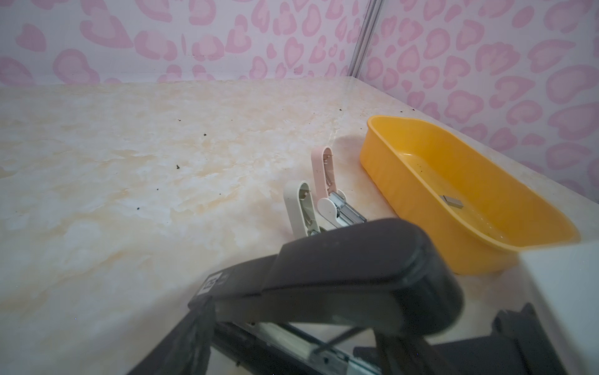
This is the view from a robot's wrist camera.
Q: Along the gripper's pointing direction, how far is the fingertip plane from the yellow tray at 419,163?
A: 0.307 meters.
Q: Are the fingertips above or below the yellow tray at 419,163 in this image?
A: Below.
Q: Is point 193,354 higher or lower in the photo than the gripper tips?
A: Lower.
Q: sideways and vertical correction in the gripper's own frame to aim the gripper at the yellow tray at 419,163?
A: Right 0.245 meters; down 0.051 meters.
